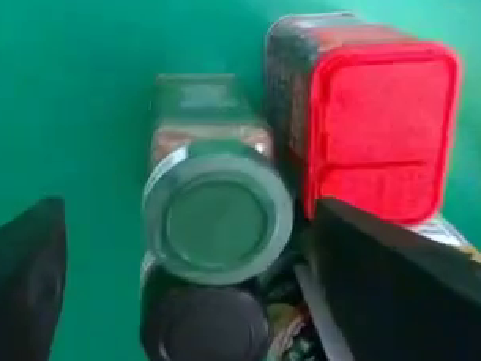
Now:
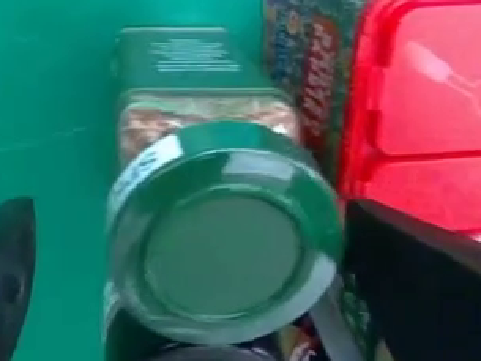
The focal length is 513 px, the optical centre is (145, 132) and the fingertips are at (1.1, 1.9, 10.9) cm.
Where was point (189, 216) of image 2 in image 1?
[192, 196]
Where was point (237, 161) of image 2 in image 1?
[221, 163]
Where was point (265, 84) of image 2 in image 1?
[251, 116]
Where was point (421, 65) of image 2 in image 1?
[352, 104]
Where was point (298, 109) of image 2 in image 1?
[277, 132]
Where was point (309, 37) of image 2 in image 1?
[292, 82]
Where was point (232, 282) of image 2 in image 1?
[222, 241]
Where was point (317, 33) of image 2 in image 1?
[295, 80]
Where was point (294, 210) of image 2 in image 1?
[258, 193]
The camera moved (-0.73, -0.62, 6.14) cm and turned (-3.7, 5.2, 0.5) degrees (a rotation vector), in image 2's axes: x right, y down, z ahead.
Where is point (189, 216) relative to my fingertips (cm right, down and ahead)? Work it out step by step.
In image 1: (192, 196)
Lens distortion: small
Corrected for the turn = (192, 196) rotated by (3.7, -5.2, -0.5) degrees = (146, 162)
Shift in y = 162 − 216 = -54 px
Pixels from centre = 162 − 132 = 30 px
Depth = (focal length × move down − pixels from centre × move ahead) / shift = (513 × (-0.62) − 30 × 6.14) / (-54) = (-318.06 − 184.2) / (-54) = -502.26 / (-54) = 9.3 cm
Right of the camera = (x − centre x) × depth / focal length = (189 − 145) × 9.3 / 513 = 0.8 cm
Down from the camera = (y − centre y) × depth / focal length = (216 − 132) × 9.3 / 513 = 1.5 cm
From the fingertips = (right, down, depth) − fingertips = (0.8, 1.5, 9.3) − (1.1, 1.9, 10.9) = (-0.3, -0.4, -1.6) cm
Would the fingertips close on that exact spot? yes
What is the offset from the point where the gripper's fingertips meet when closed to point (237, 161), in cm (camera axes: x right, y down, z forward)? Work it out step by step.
In image 1: (221, 163)
Lens distortion: small
Corrected for the turn = (221, 163) rotated by (3.7, -5.2, -0.5) degrees = (174, 129)
Shift in x = 174 − 237 = -63 px
Pixels from centre = 174 − 145 = 29 px
Depth = (focal length × move right − pixels from centre × move ahead) / shift = (513 × (-0.73) − 29 × 6.14) / (-63) = (-374.49 − 178.06) / (-63) = -552.55 / (-63) = 8.8 cm
Right of the camera = (x − centre x) × depth / focal length = (237 − 145) × 8.8 / 513 = 1.6 cm
Down from the camera = (y − centre y) × depth / focal length = (161 − 132) × 8.8 / 513 = 0.5 cm
From the fingertips = (right, down, depth) − fingertips = (1.6, 0.5, 8.8) − (1.1, 1.9, 10.9) = (0.5, -1.4, -2.1) cm
Would the fingertips close on that exact spot? no
